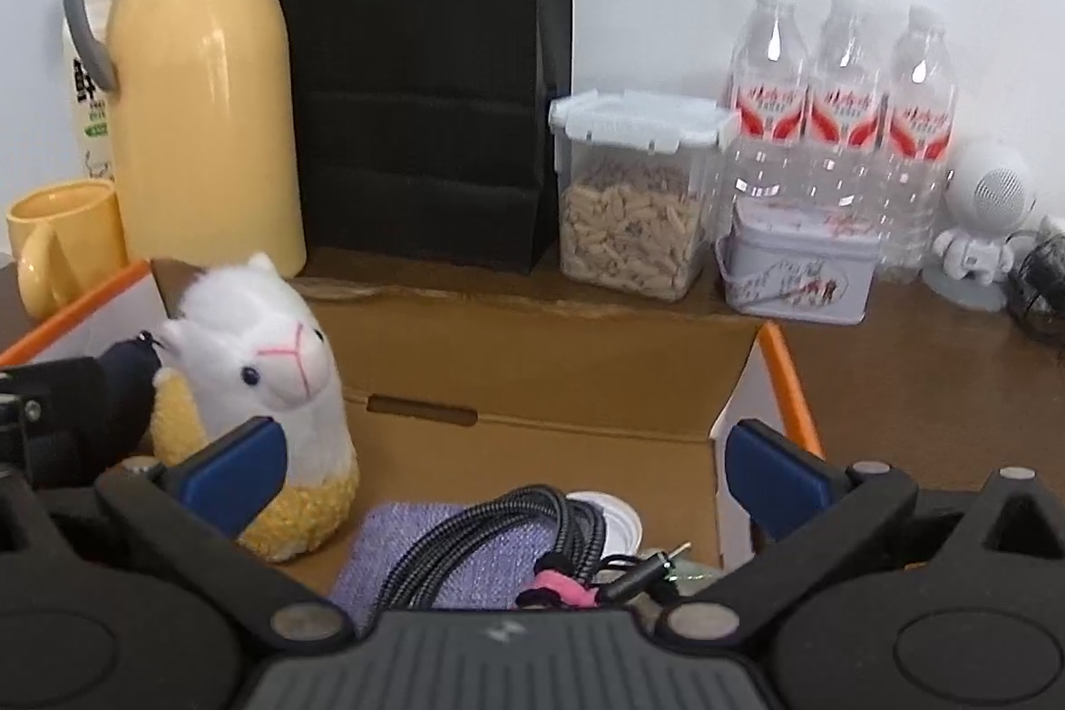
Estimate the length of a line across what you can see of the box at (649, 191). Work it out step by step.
Real span ≈ 11.0 cm
Endpoints: (557, 171), (713, 205)
Apparent span = √((713 - 557)² + (205 - 171)²) = 160 px
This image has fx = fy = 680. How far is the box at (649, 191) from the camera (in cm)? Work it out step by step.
Distance from the camera = focal length × real span / apparent span = 680 × 11.0 / 160 = 46.8 cm
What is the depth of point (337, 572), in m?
0.24
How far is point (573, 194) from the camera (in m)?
0.47
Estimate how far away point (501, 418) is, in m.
0.33
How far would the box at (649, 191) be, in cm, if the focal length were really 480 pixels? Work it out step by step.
Distance from the camera = focal length × real span / apparent span = 480 × 11.0 / 160 = 33.0 cm
